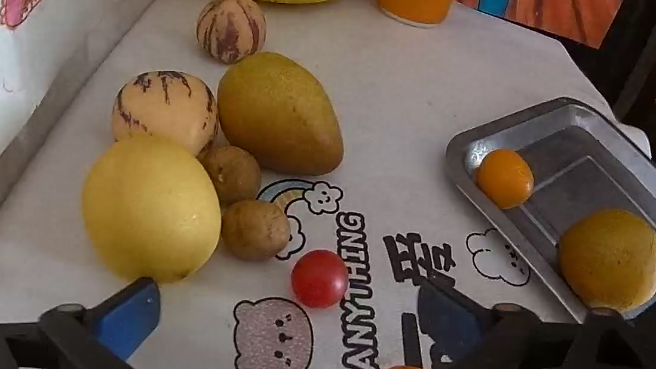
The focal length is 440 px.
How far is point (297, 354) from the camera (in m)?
0.163
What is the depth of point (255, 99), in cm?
20.6
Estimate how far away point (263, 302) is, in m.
0.177
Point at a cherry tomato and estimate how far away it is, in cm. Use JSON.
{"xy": [320, 278], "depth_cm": 17.2}
